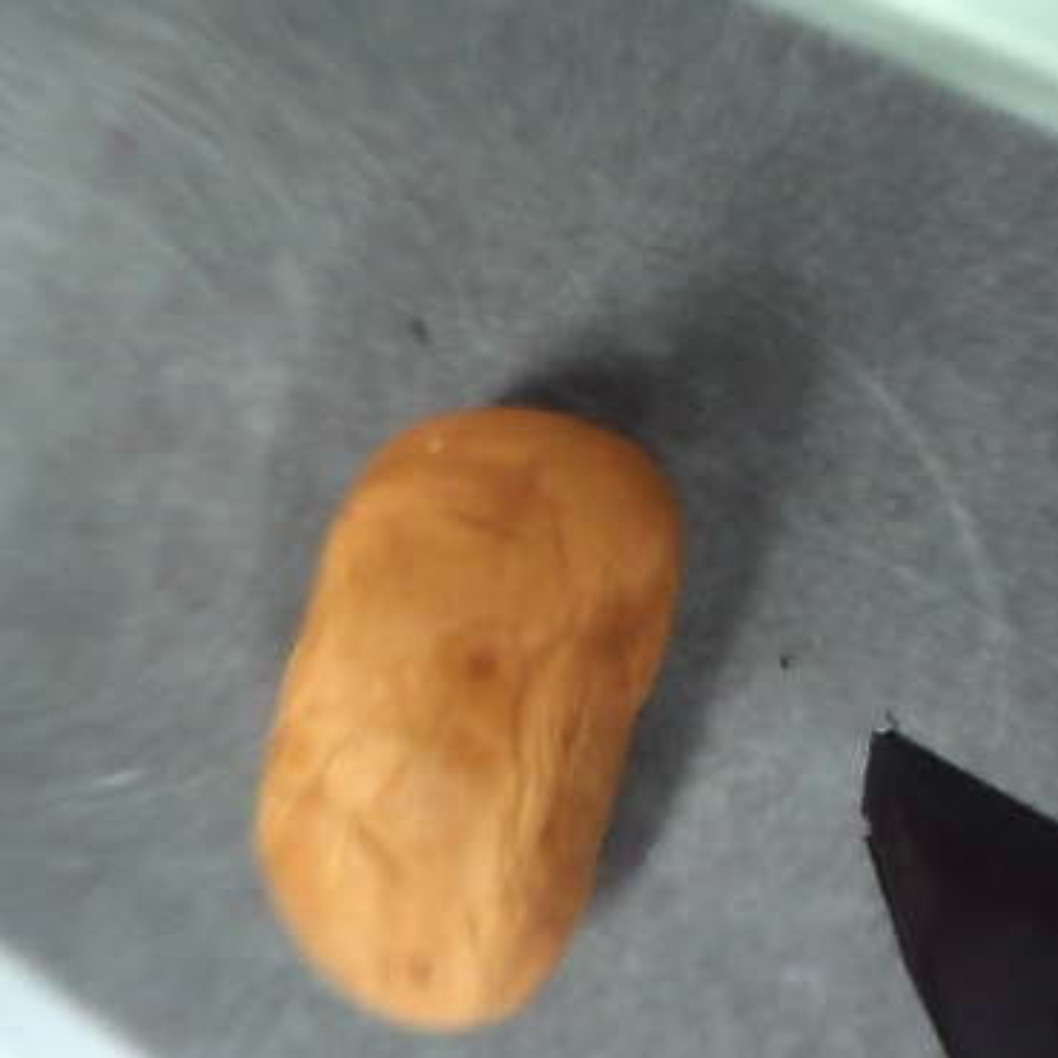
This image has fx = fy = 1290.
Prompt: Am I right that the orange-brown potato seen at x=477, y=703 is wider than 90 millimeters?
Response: No

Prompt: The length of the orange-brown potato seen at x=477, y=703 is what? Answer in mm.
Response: 90

